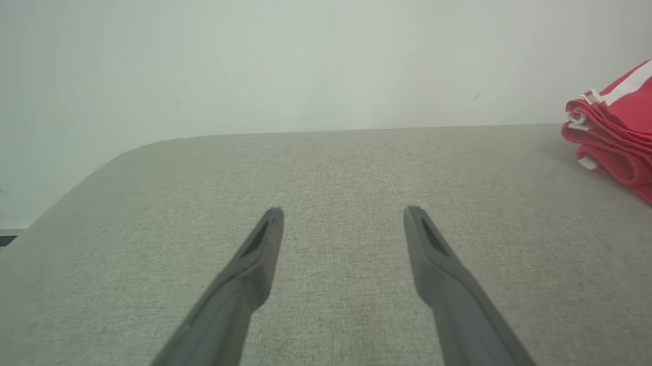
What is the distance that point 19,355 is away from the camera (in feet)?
0.59

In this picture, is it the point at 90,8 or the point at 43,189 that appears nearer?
the point at 90,8

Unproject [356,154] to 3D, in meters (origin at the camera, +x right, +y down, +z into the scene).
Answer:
(0.037, -0.035, 0.360)

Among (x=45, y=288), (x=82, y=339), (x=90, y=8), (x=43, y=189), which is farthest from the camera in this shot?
(x=43, y=189)

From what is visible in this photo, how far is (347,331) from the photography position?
176 mm

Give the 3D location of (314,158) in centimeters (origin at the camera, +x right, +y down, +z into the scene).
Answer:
(-1.3, -2.9, 35.7)

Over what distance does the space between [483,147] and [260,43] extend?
414 millimetres

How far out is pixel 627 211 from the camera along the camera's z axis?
0.804 ft

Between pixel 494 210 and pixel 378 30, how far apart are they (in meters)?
0.41

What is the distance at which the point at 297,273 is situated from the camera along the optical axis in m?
0.21

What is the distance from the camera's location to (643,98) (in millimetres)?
284

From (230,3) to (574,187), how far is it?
55.8cm

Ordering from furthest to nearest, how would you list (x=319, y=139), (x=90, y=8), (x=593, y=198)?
(x=90, y=8)
(x=319, y=139)
(x=593, y=198)

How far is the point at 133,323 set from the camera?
0.19 metres

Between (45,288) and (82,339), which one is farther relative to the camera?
(45,288)

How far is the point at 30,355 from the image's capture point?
180 mm

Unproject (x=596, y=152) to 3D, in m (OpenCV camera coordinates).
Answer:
(0.283, -0.033, 0.292)

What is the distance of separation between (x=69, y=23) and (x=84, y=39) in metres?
0.03

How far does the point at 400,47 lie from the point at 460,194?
380mm

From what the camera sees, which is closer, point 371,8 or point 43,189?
point 371,8

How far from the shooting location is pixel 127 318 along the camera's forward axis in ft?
0.64

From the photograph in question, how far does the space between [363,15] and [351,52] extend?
6.2 centimetres

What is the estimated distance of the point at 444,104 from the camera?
23.73 inches
